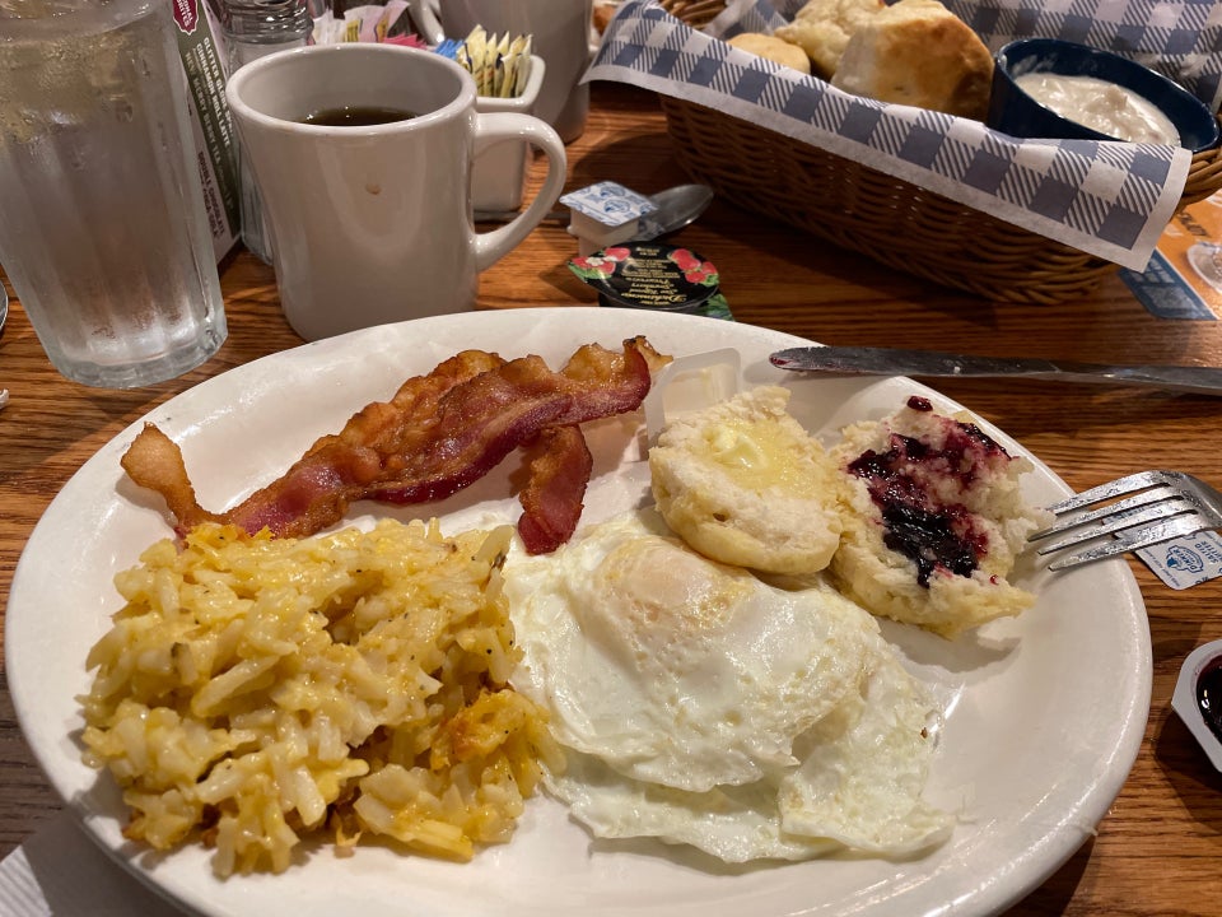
Distance from camera to the metal spoon near column 674, row 210: does it exceed 24 centimetres? (Y/N) Y
How far away does the jam packet foil lid near column 649, row 278 sit from the point where this was shot? Give it in centimeters. 43
Give an estimate of the distance between the metal spoon near column 674, row 210 and the white coffee mug near column 376, row 182. Give it in centimeters. 15
Estimate the camera's range to pixel column 624, row 676. Give it in centimeters. 29
Would you say the white coffee mug near column 376, row 182 or the fried egg near column 719, row 701 is farther from the camera? white coffee mug
depth from camera for the shredded potato near column 317, row 693
Give it in centimeters. 26
what's the real distance the jam packet foil lid near column 649, row 278 to the fried egg near column 719, row 701
Give it in centimeters. 20
